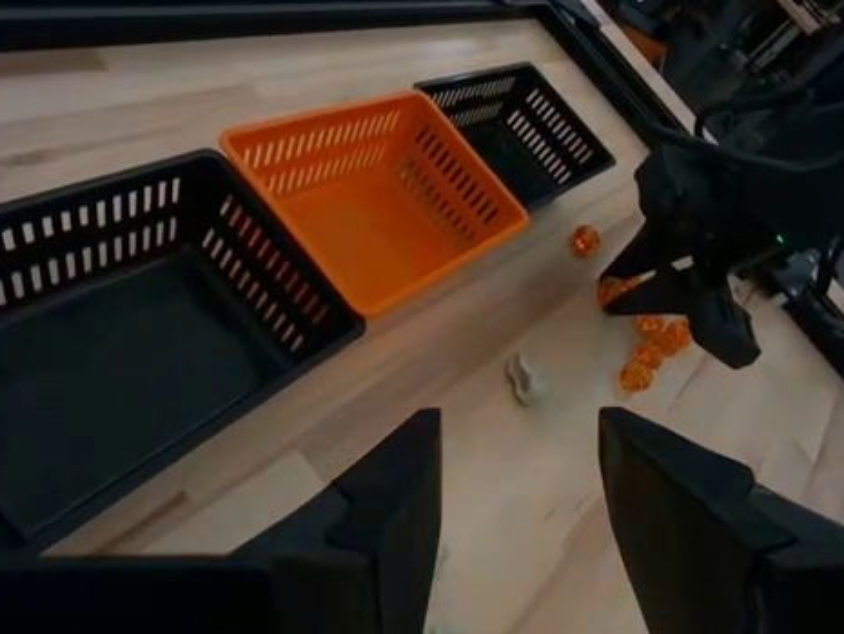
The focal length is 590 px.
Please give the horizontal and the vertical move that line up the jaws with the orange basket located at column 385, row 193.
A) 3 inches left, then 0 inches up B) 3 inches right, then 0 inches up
A)
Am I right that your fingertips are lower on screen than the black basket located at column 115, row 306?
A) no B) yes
B)
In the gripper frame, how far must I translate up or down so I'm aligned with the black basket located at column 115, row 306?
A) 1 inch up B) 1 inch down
B)
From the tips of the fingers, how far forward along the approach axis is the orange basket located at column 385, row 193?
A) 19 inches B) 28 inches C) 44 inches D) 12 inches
D)
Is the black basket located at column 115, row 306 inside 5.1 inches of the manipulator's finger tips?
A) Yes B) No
B)
